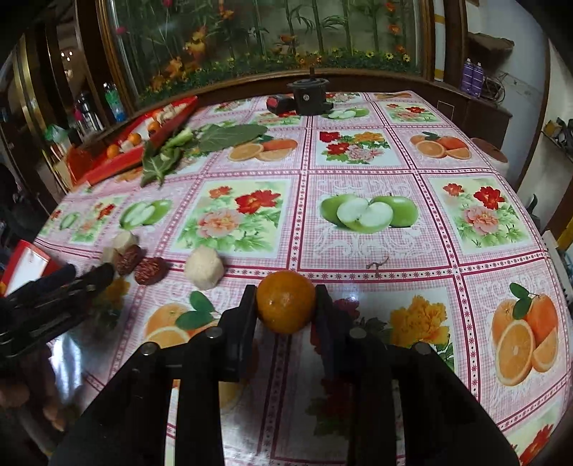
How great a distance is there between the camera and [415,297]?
0.389ft

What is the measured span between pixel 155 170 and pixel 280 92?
0.899 meters

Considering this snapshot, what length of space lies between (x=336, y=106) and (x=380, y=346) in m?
0.406

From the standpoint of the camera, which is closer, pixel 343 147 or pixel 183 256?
pixel 183 256

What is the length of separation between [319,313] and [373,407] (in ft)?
0.169

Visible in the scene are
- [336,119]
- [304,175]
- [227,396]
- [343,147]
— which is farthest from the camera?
[336,119]

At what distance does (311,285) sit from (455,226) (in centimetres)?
13.9

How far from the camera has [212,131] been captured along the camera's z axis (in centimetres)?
31.6

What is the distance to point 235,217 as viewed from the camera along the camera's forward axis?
189mm

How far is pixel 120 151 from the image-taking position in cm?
38.8

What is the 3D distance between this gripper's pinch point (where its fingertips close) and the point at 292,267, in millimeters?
26

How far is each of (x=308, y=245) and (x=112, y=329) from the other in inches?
6.89

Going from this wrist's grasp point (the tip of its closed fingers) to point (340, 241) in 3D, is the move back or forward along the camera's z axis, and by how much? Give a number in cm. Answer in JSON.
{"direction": "forward", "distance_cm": 2.9}

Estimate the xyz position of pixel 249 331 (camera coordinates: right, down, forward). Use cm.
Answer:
(-1.3, 3.7, 8.0)

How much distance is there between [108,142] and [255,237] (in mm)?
1521

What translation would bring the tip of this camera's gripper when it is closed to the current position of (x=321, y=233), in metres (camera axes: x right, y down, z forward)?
(0.027, -0.038, 0.036)

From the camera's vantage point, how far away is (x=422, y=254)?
5.38 inches

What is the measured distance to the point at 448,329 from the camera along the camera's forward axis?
0.098 meters

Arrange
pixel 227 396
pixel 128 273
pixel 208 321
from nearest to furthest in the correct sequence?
pixel 227 396, pixel 208 321, pixel 128 273

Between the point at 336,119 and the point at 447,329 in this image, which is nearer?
the point at 447,329

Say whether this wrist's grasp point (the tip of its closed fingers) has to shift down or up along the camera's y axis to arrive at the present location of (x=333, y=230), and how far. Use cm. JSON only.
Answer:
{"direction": "up", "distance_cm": 4.1}

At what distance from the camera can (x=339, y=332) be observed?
0.075 metres

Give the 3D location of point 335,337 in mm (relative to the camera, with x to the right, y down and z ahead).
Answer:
(19, 36, 72)

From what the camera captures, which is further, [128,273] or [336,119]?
[336,119]

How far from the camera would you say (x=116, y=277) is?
16.1cm

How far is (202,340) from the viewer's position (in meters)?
0.067

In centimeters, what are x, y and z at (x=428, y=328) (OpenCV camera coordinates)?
(8.8, 5.6, 10.4)
